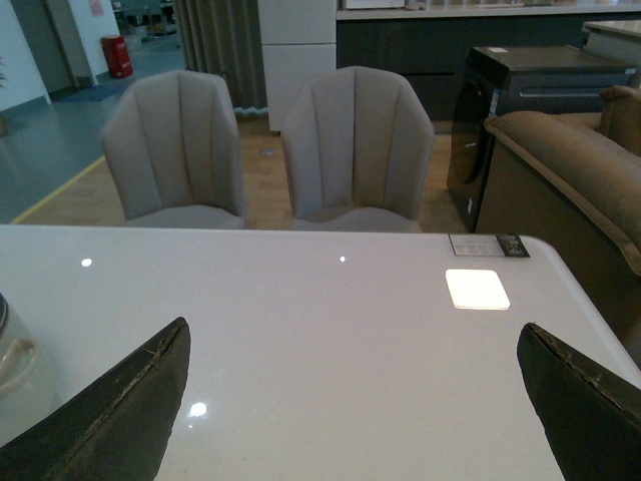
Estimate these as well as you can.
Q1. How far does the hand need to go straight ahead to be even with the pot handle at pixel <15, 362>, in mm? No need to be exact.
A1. 200 mm

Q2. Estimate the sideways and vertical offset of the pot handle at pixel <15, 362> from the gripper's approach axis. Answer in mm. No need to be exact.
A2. 307 mm to the left, then 223 mm down

